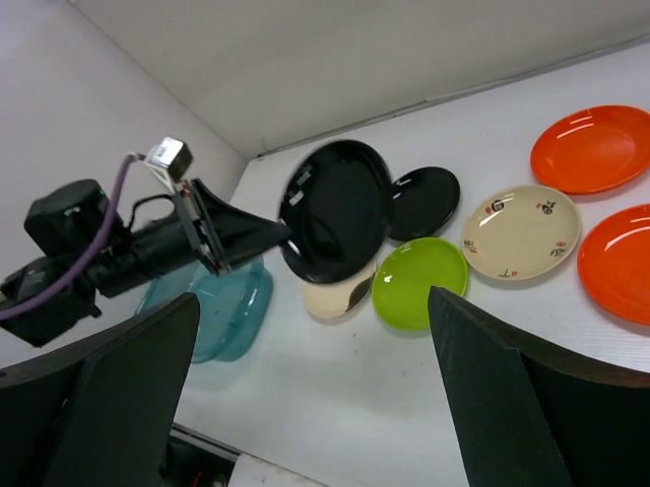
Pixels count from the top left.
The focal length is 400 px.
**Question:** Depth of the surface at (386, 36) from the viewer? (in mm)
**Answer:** 741

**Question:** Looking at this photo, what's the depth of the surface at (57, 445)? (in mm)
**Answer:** 72

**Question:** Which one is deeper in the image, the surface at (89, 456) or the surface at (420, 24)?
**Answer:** surface at (420, 24)

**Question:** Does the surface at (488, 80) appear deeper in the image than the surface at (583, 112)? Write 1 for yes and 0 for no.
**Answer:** 1

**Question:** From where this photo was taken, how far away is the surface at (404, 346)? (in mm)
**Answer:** 560

